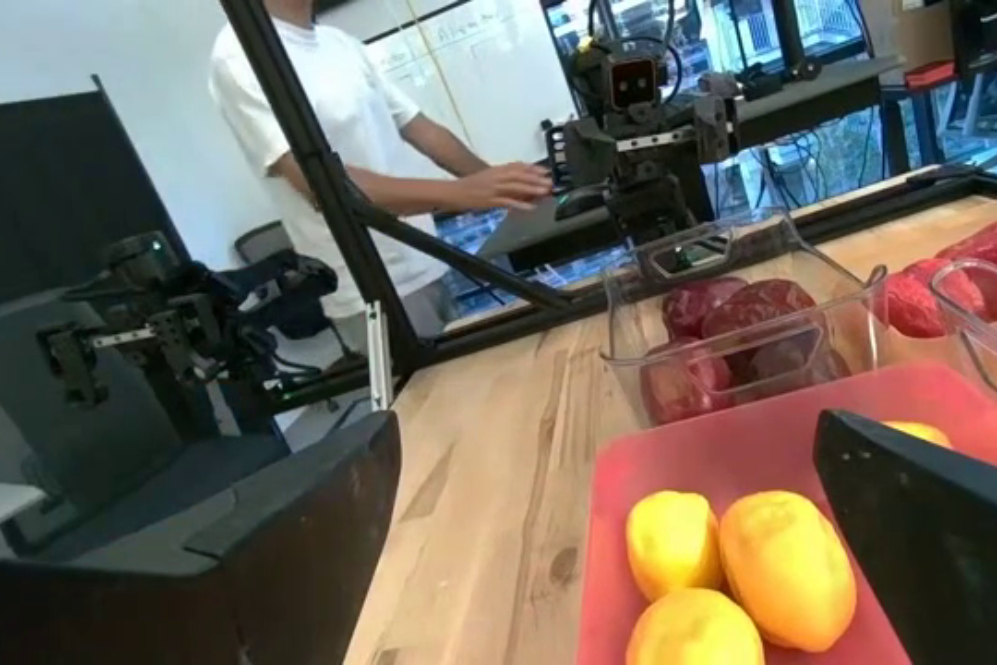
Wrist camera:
[request] State whether the yellow fruit at (693, 628) appears left or right of the gripper. Reply in plain English.
[reply] Easy: right.
[request] Please say whether the orange fruit at (672, 545) lies to the right of the robot's hand. Reply YES or NO.
[reply] YES
[request] How far into the scene is the orange fruit at (672, 545), counting from the camera? No need to be exact. Reply in plain English.
[reply] The depth is 288 mm.
[request] Teleop question: on the wrist feed, do I drive up or down to aim at the orange fruit at (672, 545)? Reply in plain English.
[reply] Go down to aim at the orange fruit at (672, 545).
